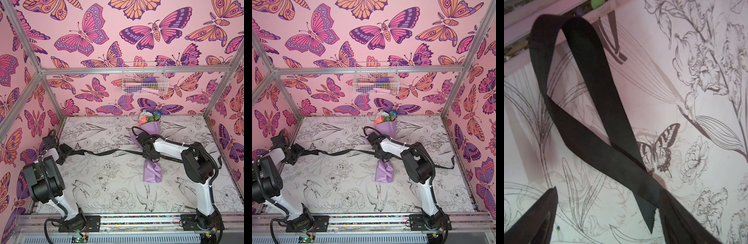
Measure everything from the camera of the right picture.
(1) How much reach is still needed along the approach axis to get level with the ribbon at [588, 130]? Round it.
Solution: ~4 cm
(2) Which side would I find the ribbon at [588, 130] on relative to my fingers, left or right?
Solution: left
